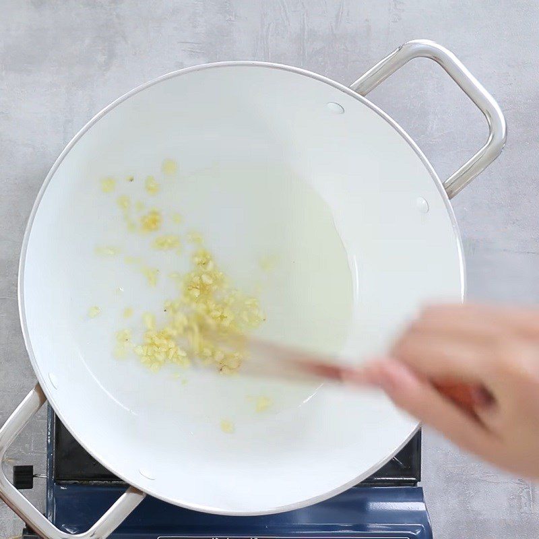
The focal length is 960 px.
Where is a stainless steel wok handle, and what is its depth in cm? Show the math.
Pixel: (466, 87)
Edge pixels: (397, 48), (496, 156)
Size in pixels = sqrt((496 - 397)^2 + (156 - 48)^2) = 147 px
Physical size: about 10.1 cm
Depth = focal length * physical size / size in pixels = 960 * 10.1 / 147 = 66.0 cm
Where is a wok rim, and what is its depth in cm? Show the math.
Pixel: (51, 175)
Edge pixels: (159, 498), (283, 64)
Size in pixels = sqrt((283 - 159)^2 + (498 - 64)^2) = 451 px
Physical size: about 31.3 cm
Depth = focal length * physical size / size in pixels = 960 * 31.3 / 451 = 66.6 cm
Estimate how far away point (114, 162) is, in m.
0.783
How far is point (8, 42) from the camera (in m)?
0.817
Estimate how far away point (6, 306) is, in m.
0.818
